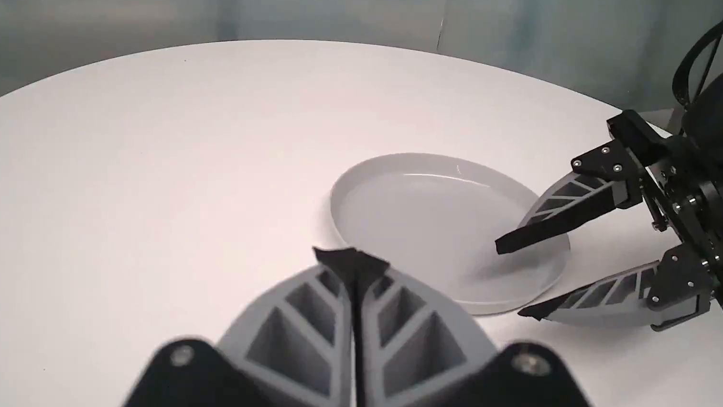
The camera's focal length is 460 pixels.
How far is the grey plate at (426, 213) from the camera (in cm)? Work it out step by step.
Real span ≈ 18.2 cm
Edges: (351, 168), (555, 281)
Span in pixels = sqrt((555 - 351)^2 + (281 - 168)^2) = 233 px
Depth = focal length * real span / span in pixels = 460 * 18.2 / 233 = 35.9 cm
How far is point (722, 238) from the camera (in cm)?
20.5
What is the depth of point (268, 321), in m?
0.088
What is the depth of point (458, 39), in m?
1.086
